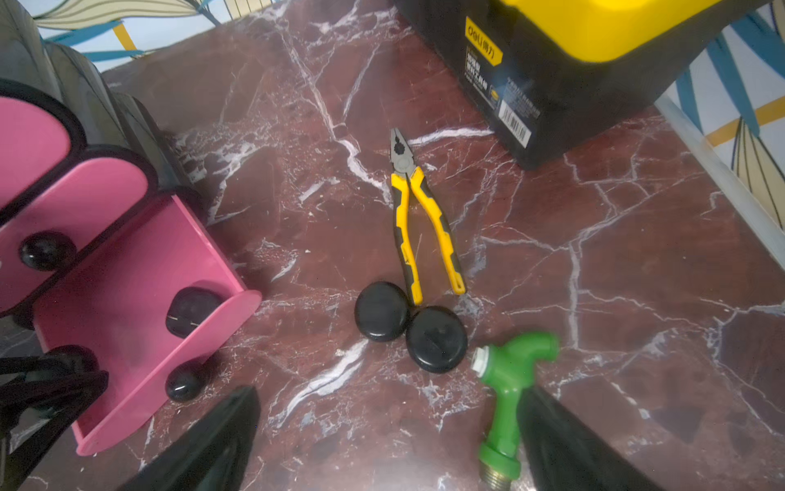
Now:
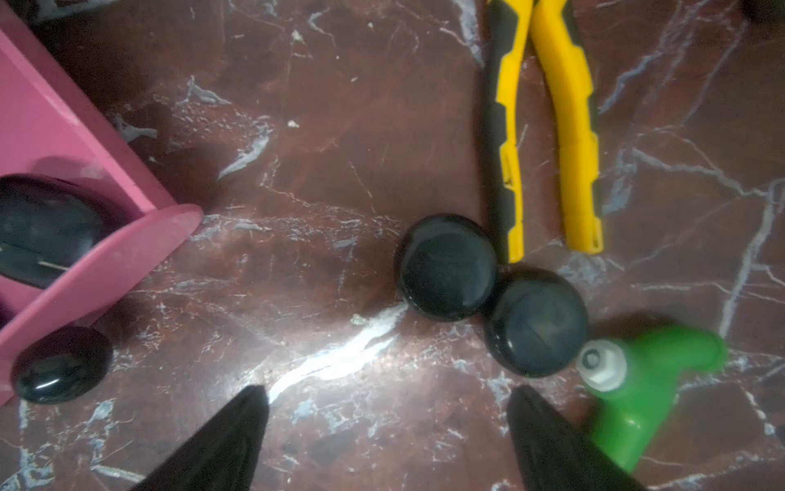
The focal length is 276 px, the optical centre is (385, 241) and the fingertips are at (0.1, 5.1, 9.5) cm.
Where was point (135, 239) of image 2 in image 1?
[230, 308]
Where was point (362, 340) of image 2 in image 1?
[342, 365]
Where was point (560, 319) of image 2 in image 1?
[444, 331]
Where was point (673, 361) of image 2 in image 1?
[524, 353]
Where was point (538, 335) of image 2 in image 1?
[432, 342]
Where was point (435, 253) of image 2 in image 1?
[371, 301]
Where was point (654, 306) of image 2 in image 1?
[521, 324]
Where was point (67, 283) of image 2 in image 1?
[196, 332]
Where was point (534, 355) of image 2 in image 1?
[433, 355]
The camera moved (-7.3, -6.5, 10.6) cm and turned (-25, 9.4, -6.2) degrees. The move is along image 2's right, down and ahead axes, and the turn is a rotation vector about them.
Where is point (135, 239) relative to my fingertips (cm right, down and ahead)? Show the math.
Match in image 1: (230, 308)
Lens distortion: small, but non-square pixels can throw off triangulation
Depth ~ 10.8 cm
Right of the camera = (x - centre x) * depth / focal length = (135 - 385) * 10.8 / 276 = -9.8 cm
Down from the camera = (y - centre y) * depth / focal length = (239 - 241) * 10.8 / 276 = -0.1 cm
Offset = (right, down, depth) - fingertips = (-9.8, -0.1, 10.8) - (0.1, 5.1, 9.5) = (-9.9, -5.2, 1.3) cm
Between the fingers? no
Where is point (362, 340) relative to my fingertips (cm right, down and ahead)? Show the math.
Match in image 1: (342, 365)
Lens distortion: small
With the camera's turn undone = (342, 365) rotated by (25, -9.4, 6.2) degrees = (293, 232)
Shift in y = 232 - 340 = -108 px
Pixels from centre = 232 - 241 = -9 px
Depth = (focal length * move down - pixels from centre * move ahead) / shift = (276 * (-6.5) - (-9) * 10.6) / (-108) = (-1794 - (-95.4)) / (-108) = -1698.6 / (-108) = 15.7 cm
Right of the camera ~ -1.3 cm
Down from the camera ~ 5.2 cm
Offset = (right, down, depth) - fingertips = (-1.3, 5.2, 15.7) - (0.1, 5.1, 9.5) = (-1.4, 0.1, 6.2) cm
Between the fingers? no
